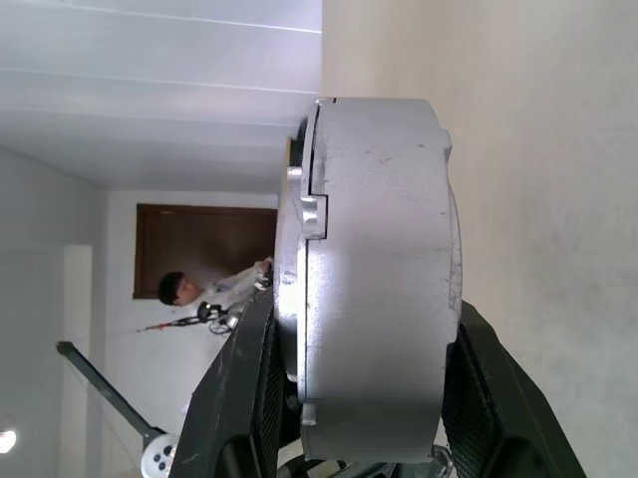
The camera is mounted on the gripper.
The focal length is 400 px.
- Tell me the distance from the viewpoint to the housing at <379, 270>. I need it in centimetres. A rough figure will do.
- Approximately 7 centimetres.
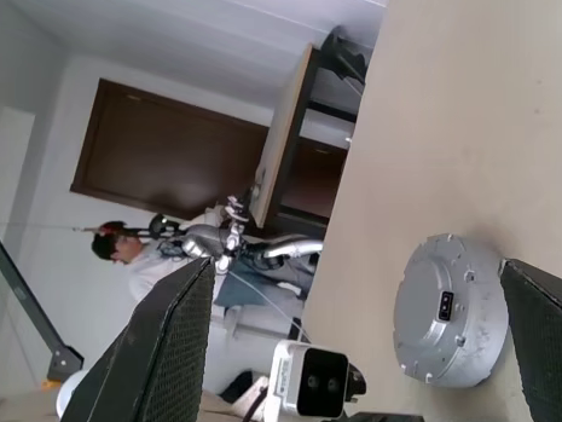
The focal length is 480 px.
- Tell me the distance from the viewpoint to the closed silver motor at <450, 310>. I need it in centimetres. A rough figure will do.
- Approximately 26 centimetres.
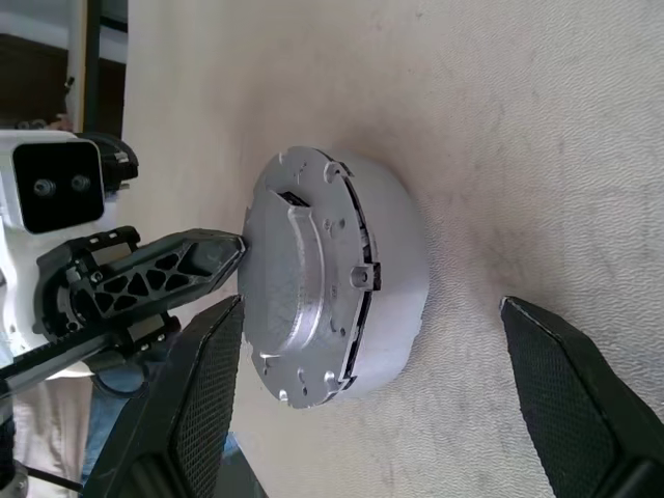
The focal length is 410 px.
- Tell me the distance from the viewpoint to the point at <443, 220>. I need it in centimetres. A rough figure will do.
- Approximately 13 centimetres.
